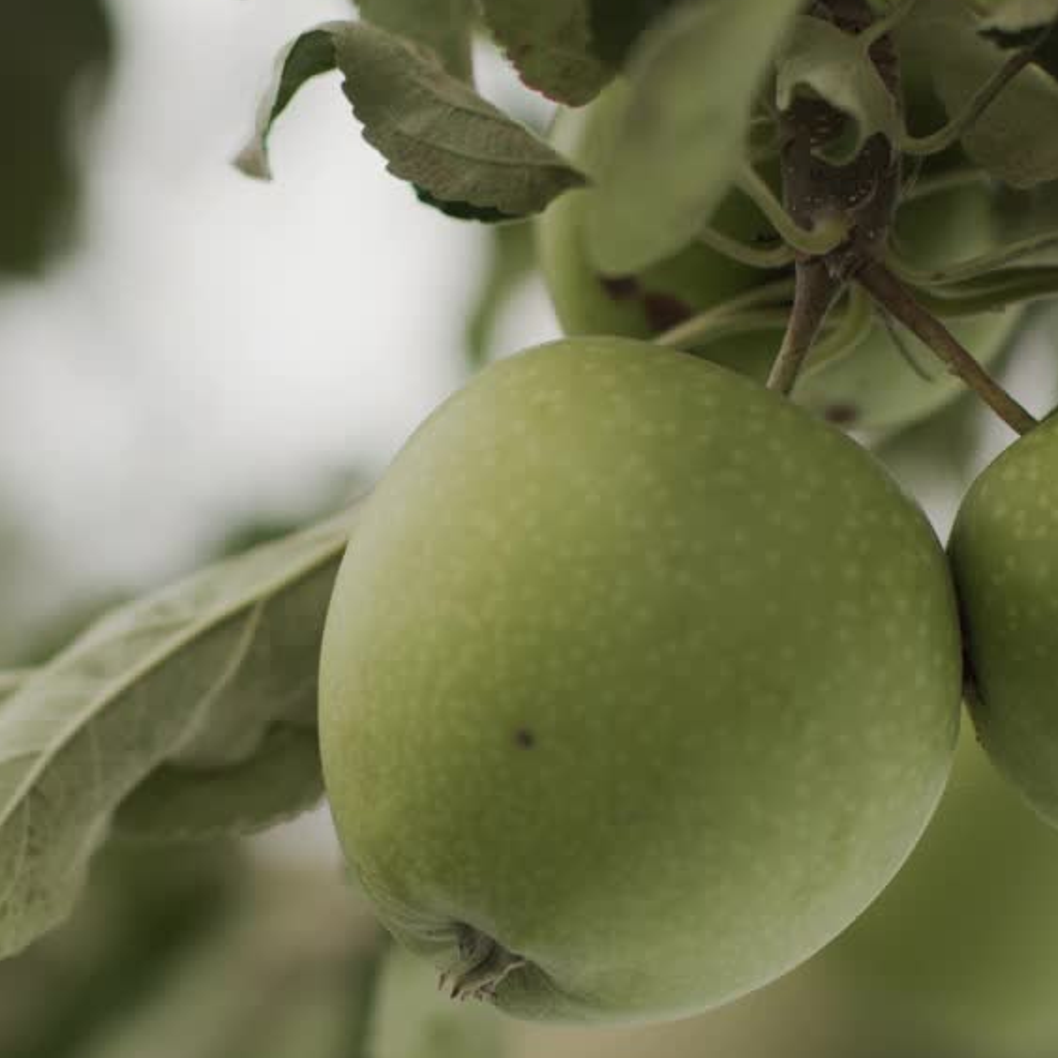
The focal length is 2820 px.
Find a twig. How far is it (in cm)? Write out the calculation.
Pixel: (942, 344)
Opposite edges: (865, 267), (1030, 428)
Apparent size = sqrt((1030 - 865)**2 + (428 - 267)**2) = 231 px
True size ~ 2.3 cm
Distance = focal length * true size / apparent size = 2820 * 2.3 / 231 = 28.1 cm
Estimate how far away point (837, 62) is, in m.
0.261
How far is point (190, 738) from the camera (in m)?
0.317
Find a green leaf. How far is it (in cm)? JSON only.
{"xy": [89, 753], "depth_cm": 30.7}
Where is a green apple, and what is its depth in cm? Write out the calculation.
Pixel: (631, 685)
Opposite edges: (556, 1015), (704, 362)
Apparent size = sqrt((704 - 556)**2 + (1015 - 362)**2) = 670 px
True size ~ 6.2 cm
Distance = focal length * true size / apparent size = 2820 * 6.2 / 670 = 26.1 cm
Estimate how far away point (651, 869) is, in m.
0.256
